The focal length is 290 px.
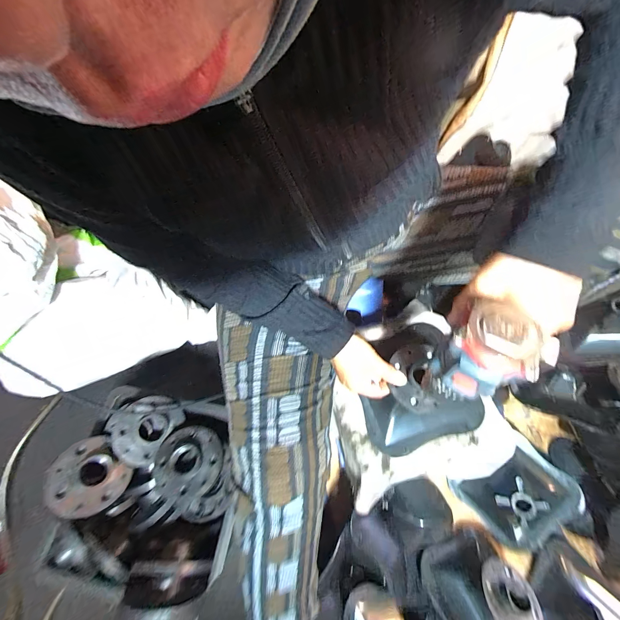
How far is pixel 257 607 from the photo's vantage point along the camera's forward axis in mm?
400

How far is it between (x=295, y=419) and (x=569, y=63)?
1.112 meters

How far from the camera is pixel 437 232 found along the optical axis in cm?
45.9

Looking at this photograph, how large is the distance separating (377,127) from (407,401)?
1.116ft

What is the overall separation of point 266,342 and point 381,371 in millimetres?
162

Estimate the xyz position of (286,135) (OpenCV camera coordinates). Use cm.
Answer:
(-1.4, -10.3, 16.9)

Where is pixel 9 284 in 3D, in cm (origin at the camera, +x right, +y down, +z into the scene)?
(-43.0, -3.6, 41.2)

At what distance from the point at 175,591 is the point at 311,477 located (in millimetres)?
222

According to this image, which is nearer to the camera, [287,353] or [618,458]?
[287,353]

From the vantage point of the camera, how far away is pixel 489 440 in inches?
17.30

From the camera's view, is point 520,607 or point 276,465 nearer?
point 276,465

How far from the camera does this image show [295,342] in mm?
402

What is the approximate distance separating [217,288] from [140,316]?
40.5cm

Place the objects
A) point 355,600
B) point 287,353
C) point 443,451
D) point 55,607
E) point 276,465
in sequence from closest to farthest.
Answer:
point 276,465 < point 287,353 < point 443,451 < point 355,600 < point 55,607

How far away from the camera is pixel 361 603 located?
51.3 centimetres

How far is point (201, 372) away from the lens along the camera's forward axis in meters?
0.749

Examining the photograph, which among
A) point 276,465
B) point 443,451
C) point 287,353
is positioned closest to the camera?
point 276,465

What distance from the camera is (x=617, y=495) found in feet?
1.767

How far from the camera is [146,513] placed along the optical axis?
1.388ft

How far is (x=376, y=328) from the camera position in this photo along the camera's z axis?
52.5cm

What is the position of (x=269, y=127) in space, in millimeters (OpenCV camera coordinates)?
(-23, -104, 163)

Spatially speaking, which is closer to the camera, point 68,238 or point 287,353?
point 287,353

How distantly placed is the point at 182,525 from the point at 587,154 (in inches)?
23.84
